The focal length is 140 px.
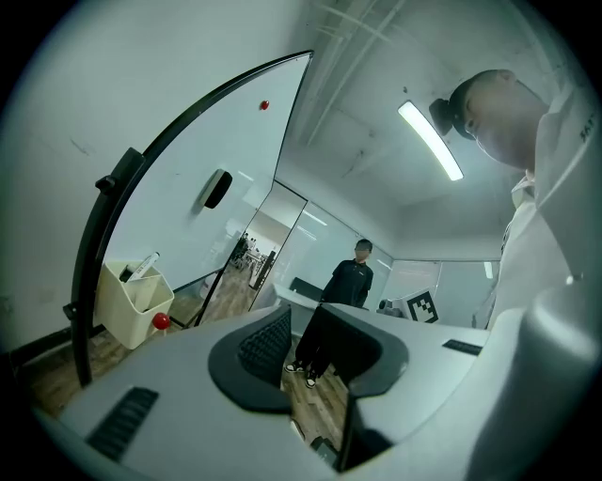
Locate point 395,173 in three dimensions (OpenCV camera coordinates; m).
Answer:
(1.858, -1.291, 2.357)

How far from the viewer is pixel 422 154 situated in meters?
1.676

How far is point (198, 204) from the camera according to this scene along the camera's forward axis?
1.146ft

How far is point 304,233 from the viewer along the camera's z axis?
100.67 inches

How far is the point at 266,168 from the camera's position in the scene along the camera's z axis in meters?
0.793

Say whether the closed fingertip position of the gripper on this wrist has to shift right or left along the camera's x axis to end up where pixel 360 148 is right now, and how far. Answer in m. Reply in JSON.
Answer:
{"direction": "right", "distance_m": 1.103}

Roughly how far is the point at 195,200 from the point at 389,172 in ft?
10.435

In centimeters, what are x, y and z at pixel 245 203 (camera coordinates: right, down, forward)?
(-34.3, -21.8, 83.2)

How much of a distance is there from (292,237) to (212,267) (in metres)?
1.741

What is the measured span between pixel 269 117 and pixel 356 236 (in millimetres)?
2779

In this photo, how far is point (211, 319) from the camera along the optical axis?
61.10 inches

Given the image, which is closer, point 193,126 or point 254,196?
point 193,126

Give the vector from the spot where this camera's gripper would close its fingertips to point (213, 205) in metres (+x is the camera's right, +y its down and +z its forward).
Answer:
(-0.268, -0.153, 0.268)

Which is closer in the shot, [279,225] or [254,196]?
[254,196]

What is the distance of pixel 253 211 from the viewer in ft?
3.916

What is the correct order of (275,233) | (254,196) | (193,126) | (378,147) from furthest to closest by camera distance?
(275,233)
(378,147)
(254,196)
(193,126)

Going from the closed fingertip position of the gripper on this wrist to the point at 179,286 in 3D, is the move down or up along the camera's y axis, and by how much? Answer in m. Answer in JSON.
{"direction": "down", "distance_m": 0.133}

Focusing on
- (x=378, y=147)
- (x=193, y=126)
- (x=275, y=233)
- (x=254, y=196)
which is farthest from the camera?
(x=275, y=233)

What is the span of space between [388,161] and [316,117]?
1.515 meters

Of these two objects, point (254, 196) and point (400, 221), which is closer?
point (254, 196)

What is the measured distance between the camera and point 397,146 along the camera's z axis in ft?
5.906

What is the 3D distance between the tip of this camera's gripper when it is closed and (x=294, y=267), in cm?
240.4

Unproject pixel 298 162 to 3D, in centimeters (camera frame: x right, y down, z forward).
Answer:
(-5.4, -152.0, 261.1)

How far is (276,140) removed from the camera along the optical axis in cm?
62.4

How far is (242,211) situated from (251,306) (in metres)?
1.871

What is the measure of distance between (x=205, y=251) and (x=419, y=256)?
3544 millimetres

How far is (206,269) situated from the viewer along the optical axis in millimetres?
712
